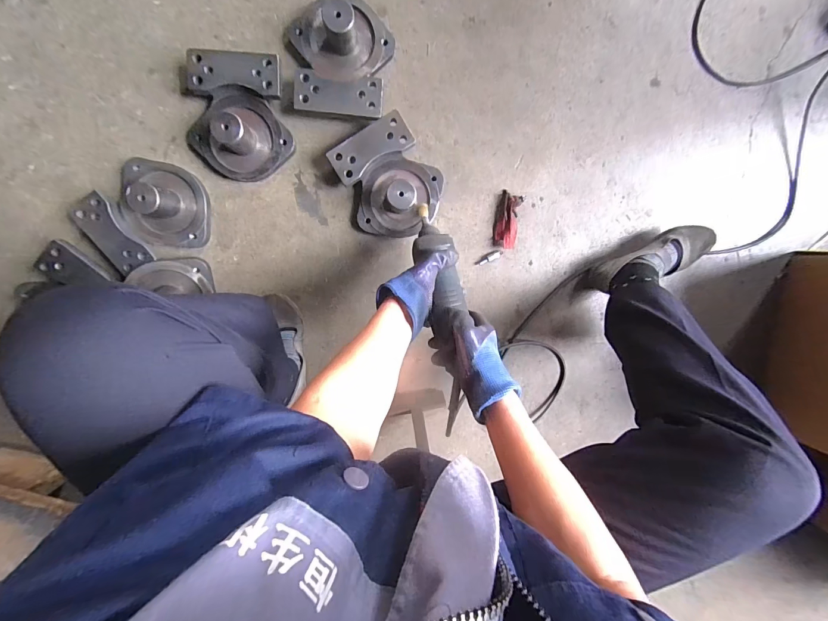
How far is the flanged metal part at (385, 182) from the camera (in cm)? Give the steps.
Opposite edges: (356, 132), (418, 231)
Actual span ≈ 20.6 cm
Apparent span = √((418 - 356)² + (231 - 132)²) = 117 px
Focal length ≈ 350 px
Distance from the camera = focal length × actual span / apparent span = 350 × 20.6 / 117 = 61.6 cm
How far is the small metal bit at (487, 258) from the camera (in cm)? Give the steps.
Opposite edges: (474, 264), (503, 251)
Actual span ≈ 6.1 cm
Apparent span = √((503 - 474)² + (264 - 251)²) = 32 px
Distance from the camera = focal length × actual span / apparent span = 350 × 6.1 / 32 = 66.7 cm
